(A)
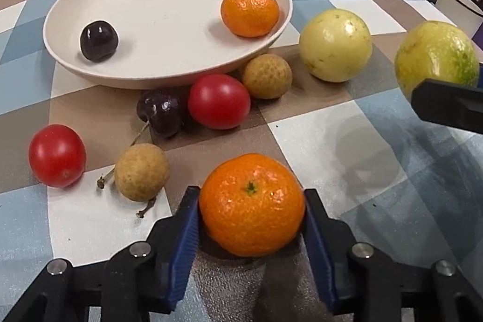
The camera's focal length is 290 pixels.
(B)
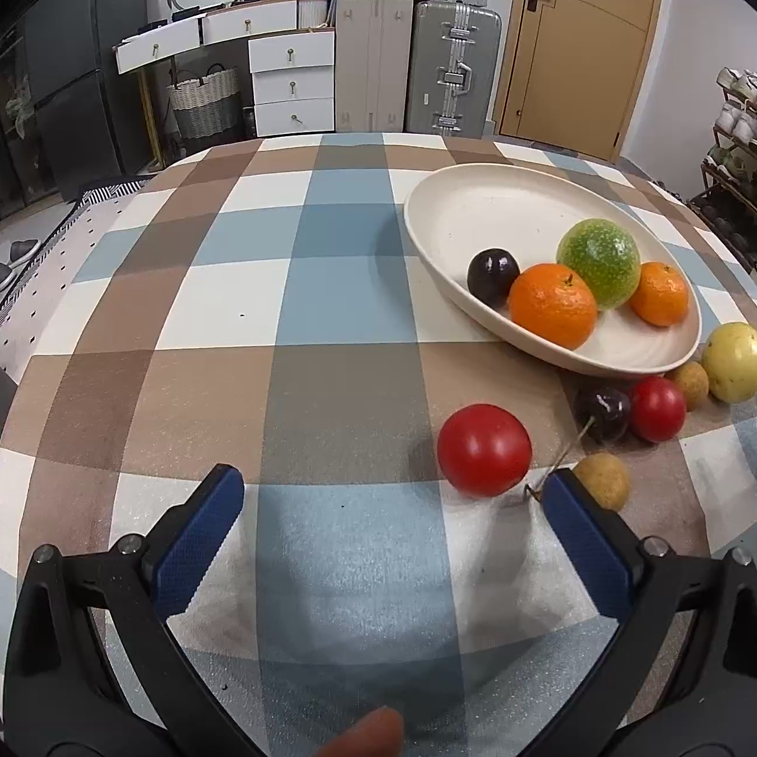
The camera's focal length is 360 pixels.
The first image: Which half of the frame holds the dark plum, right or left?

left

